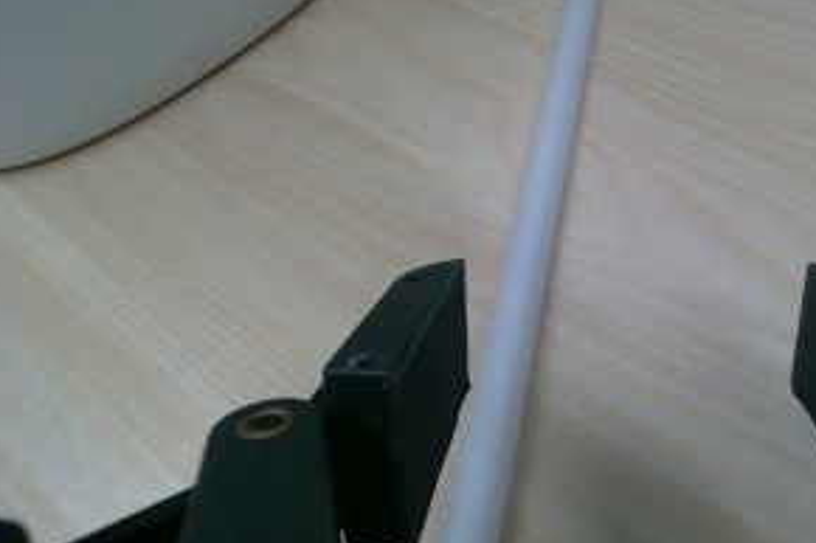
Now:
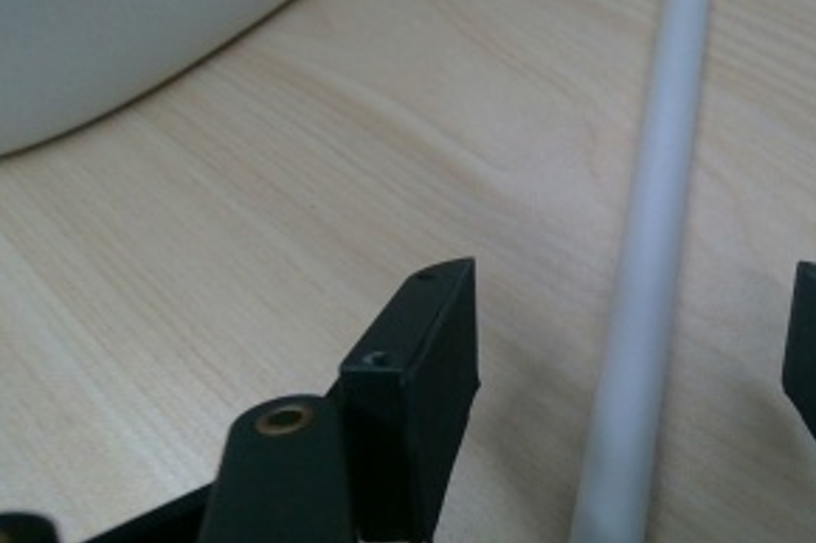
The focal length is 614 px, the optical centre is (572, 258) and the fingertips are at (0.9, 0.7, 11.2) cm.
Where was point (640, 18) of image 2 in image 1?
[543, 35]
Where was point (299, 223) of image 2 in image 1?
[278, 199]
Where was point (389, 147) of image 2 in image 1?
[347, 140]
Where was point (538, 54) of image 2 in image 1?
[462, 66]
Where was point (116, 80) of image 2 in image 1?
[129, 97]
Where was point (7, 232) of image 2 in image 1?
[47, 216]
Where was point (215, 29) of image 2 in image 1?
[207, 57]
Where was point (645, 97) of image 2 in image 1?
[542, 94]
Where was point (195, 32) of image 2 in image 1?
[191, 59]
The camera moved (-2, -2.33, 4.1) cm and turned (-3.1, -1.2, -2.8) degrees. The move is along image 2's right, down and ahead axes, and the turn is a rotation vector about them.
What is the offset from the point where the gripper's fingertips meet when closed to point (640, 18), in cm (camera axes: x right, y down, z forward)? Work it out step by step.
Match in image 1: (543, 35)
Lens distortion: small
With the camera's turn undone = (543, 35) rotated by (3.1, 1.2, 2.8) degrees = (567, -4)
Parallax in x = 567 - 640 = -73 px
Pixels from centre = 567 - 572 = -5 px
Depth = (focal length · move right - pixels from centre · move ahead) / parallax = (614 · (-2) - (-5) · 4.1) / (-73) = (-1228 - (-20.5)) / (-73) = -1207.5 / (-73) = 16.5 cm
Right of the camera = (x - centre x) · depth / focal length = (640 - 572) · 16.5 / 614 = 1.8 cm
Down from the camera = (y - centre y) · depth / focal length = (18 - 258) · 16.5 / 614 = -6.4 cm
From the fingertips = (right, down, depth) - fingertips = (1.8, -6.4, 16.5) - (0.9, 0.7, 11.2) = (0.9, -7.1, 5.3) cm
Would closing now pinch that exact spot? no
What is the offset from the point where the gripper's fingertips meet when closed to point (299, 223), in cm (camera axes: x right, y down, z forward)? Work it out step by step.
Match in image 1: (278, 199)
Lens distortion: small
With the camera's turn undone = (278, 199) rotated by (3.1, 1.2, 2.8) degrees = (296, 152)
Parallax in y = 152 - 223 = -71 px
Pixels from centre = 152 - 258 = -106 px
Depth = (focal length · move down - pixels from centre · move ahead) / parallax = (614 · (-2.33) - (-106) · 4.1) / (-71) = (-1430.62 - (-434.6)) / (-71) = -996.02 / (-71) = 14.0 cm
Right of the camera = (x - centre x) · depth / focal length = (299 - 572) · 14.0 / 614 = -6.2 cm
Down from the camera = (y - centre y) · depth / focal length = (223 - 258) · 14.0 / 614 = -0.8 cm
From the fingertips = (right, down, depth) - fingertips = (-6.2, -0.8, 14.0) - (0.9, 0.7, 11.2) = (-7.1, -1.5, 2.8) cm
Would closing now pinch that exact spot? no
